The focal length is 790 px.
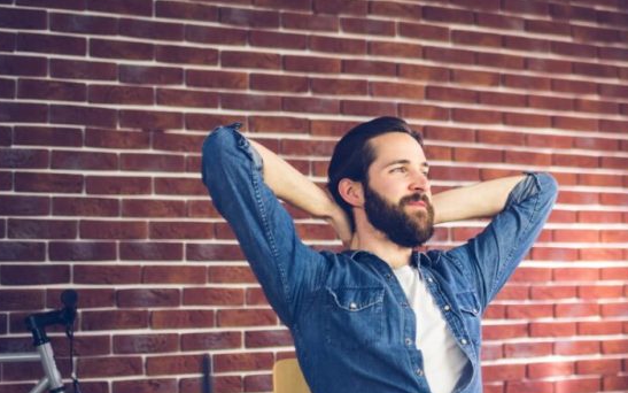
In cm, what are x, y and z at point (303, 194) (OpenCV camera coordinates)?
(-2, 0, 179)

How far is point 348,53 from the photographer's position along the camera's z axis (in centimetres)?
299

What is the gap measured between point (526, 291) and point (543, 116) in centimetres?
72

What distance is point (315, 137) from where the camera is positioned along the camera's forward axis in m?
2.92

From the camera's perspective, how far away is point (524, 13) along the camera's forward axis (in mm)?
3244

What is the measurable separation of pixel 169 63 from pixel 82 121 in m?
0.35

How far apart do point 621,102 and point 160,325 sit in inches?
83.6

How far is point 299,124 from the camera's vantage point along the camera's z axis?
2.90 meters

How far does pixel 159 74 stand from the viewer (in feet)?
9.13

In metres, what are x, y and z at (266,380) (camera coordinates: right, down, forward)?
(-0.17, 0.65, 2.80)

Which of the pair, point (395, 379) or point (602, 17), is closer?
point (395, 379)

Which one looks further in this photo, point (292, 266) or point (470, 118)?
point (470, 118)

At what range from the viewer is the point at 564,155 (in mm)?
3238

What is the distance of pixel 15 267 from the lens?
8.57 feet

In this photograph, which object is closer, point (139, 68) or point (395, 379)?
point (395, 379)

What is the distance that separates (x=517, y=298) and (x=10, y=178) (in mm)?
1896

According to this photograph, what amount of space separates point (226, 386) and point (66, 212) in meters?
0.80

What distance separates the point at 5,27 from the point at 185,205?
80 cm

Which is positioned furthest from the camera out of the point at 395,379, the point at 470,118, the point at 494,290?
the point at 470,118

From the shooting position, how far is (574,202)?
3230 millimetres

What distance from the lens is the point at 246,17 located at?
2884 millimetres

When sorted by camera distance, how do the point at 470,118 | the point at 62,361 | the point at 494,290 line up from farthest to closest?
the point at 470,118
the point at 62,361
the point at 494,290

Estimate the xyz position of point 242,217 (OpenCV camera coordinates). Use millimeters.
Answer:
(-141, 43, 1593)
